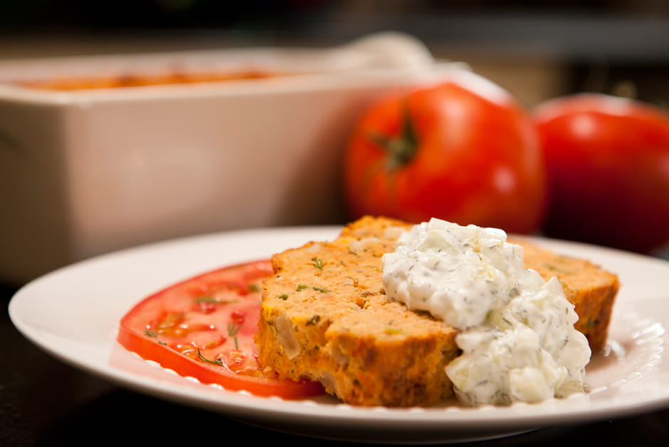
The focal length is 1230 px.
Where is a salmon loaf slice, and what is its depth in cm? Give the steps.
Position in the image: (369, 324)
Edge pixels: (261, 321), (606, 316)
Apparent span = sqrt((606 - 261)**2 + (321 - 316)**2) = 345 px
True span ~ 9.3 cm
Depth = focal length * true span / apparent span = 1230 * 9.3 / 345 = 33.2 cm
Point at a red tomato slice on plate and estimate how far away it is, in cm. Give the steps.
Position in the image: (209, 331)
Edge pixels: (137, 304), (322, 387)
Apparent span = sqrt((322 - 137)**2 + (387 - 304)**2) = 203 px
True span ~ 6.0 cm
Depth = focal length * true span / apparent span = 1230 * 6.0 / 203 = 36.4 cm
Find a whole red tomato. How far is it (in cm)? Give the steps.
Position in the image: (448, 157)
Edge pixels: (346, 150), (543, 164)
Apparent span = sqrt((543 - 346)**2 + (164 - 150)**2) = 197 px
True span ~ 8.3 cm
Depth = focal length * true span / apparent span = 1230 * 8.3 / 197 = 51.8 cm
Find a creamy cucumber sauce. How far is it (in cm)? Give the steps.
Position in the image: (490, 313)
Edge pixels: (404, 232), (572, 393)
Apparent span = sqrt((572 - 404)**2 + (393 - 232)**2) = 233 px
True span ~ 6.2 cm
Depth = focal length * true span / apparent span = 1230 * 6.2 / 233 = 32.7 cm
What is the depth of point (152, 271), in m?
0.429
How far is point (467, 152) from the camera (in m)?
0.505
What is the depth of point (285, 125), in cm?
54.3
